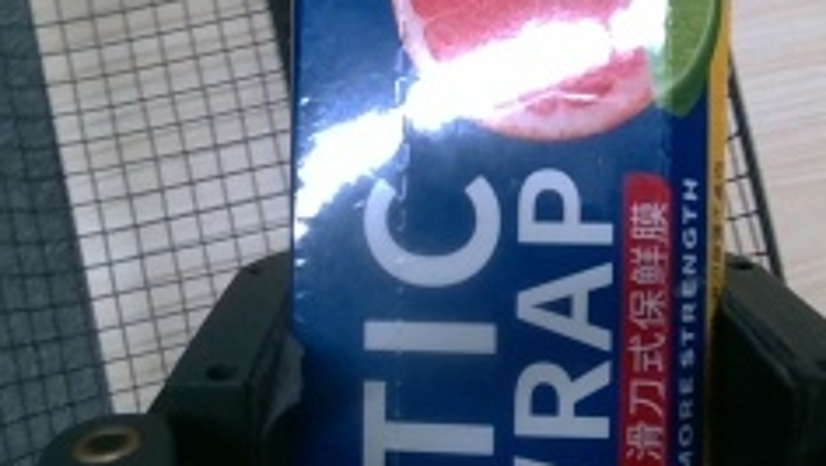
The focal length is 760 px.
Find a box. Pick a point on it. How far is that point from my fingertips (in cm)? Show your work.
Where the fingertips would meet: at (485, 306), depth: about 11.4 cm
Box: at (502, 271), depth: about 8.1 cm
Forward = object depth - fingertip depth = 8.1 - 11.4 = -3.3 cm
Right of the fingertips: about -0.1 cm
Down from the fingertips: about -0.6 cm
Distance = sqrt(forward^2 + right^2 + down^2) = sqrt((-3.3)^2 + (-0.1)^2 + (-0.6)^2) = 3.4 cm
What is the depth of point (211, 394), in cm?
7.1
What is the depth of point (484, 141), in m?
0.081
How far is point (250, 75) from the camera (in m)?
0.353
